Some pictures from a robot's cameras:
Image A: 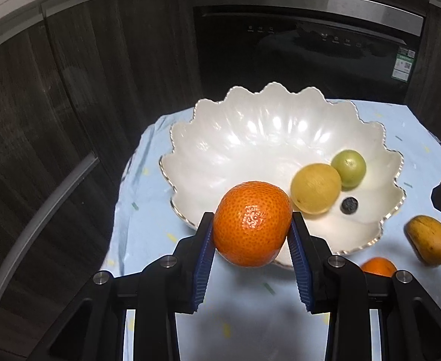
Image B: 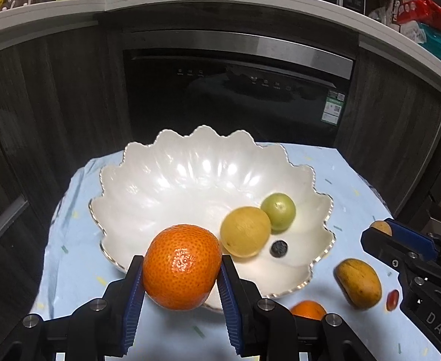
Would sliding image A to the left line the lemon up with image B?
yes
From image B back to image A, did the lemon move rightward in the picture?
yes
